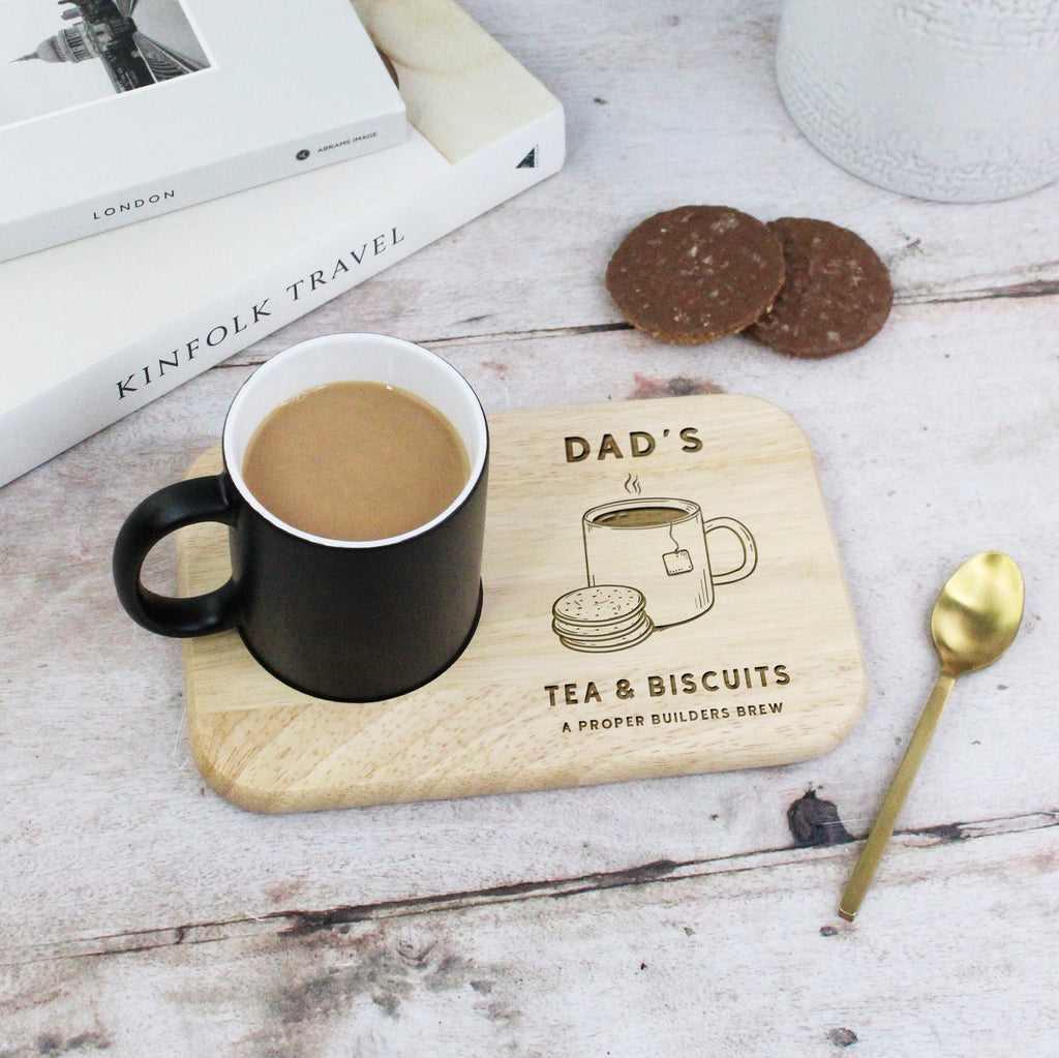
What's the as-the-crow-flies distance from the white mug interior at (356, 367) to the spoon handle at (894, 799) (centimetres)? The 3D distance between the white mug interior at (356, 367) and the spoon handle at (894, 799) comes to 23.1 cm.
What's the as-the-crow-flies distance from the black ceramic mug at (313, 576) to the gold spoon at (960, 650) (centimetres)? The 3D distance between the black ceramic mug at (313, 576) and the gold spoon at (960, 650) comes to 24.0 cm.
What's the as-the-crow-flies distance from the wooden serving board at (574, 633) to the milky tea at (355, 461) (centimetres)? The 3D distance between the wooden serving board at (574, 633) and the milky tea at (355, 461) comes to 10.4 cm.
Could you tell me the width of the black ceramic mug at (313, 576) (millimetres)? The width of the black ceramic mug at (313, 576) is 94 mm.
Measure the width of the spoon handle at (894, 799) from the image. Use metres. The spoon handle at (894, 799) is roughly 0.007 m across.
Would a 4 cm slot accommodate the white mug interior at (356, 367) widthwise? no
